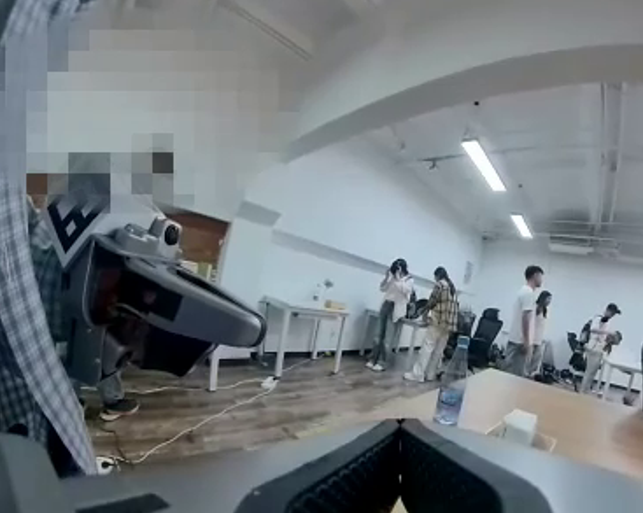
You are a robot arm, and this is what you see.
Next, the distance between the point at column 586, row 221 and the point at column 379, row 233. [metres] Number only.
4.107
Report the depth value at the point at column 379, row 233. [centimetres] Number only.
381.2
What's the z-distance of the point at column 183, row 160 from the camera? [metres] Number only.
2.431
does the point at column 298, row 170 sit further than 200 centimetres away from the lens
yes
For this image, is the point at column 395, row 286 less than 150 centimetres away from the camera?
no
